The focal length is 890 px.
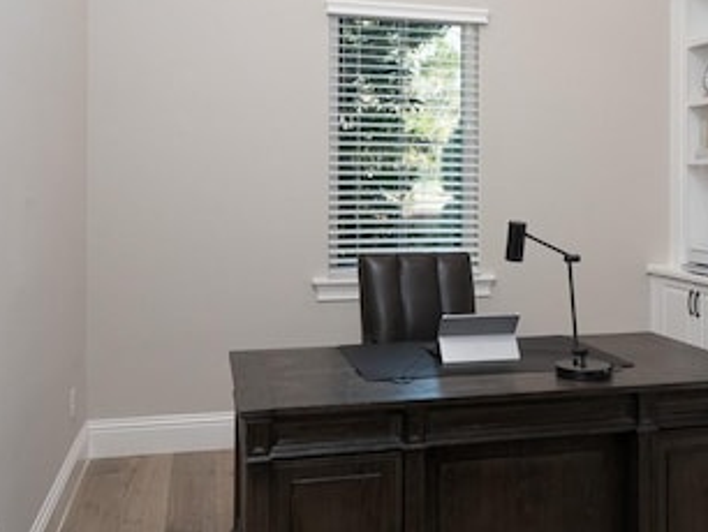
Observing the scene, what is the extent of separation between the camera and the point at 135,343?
4871mm

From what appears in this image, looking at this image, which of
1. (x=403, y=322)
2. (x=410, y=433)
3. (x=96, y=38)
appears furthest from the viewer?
(x=96, y=38)

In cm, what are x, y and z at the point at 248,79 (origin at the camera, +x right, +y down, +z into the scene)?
(-55, -100, 480)

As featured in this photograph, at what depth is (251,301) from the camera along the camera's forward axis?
493 cm

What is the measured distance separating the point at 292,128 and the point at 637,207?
2.12 m

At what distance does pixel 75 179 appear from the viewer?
439cm

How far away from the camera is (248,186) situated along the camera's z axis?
4851 mm

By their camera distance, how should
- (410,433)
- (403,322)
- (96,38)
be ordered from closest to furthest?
(410,433)
(403,322)
(96,38)

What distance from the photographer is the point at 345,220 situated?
497 centimetres

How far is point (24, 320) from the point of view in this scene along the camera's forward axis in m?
3.23

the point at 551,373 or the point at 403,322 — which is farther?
the point at 403,322

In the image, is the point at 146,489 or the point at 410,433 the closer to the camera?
the point at 410,433

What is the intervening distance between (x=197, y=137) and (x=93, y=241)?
0.73 meters

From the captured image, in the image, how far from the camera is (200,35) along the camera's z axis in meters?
4.74

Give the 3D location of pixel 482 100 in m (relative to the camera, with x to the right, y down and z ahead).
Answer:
(0.74, -0.95, 5.01)

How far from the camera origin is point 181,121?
15.6 feet

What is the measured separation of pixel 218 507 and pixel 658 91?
3382 mm

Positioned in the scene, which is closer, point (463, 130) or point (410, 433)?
point (410, 433)

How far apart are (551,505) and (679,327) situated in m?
2.35

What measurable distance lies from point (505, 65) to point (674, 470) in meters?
2.81

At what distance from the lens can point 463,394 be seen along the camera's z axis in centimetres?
278

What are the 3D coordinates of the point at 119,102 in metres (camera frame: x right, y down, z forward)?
(-1.18, -0.85, 4.71)

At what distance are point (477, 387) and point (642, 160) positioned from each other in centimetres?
290
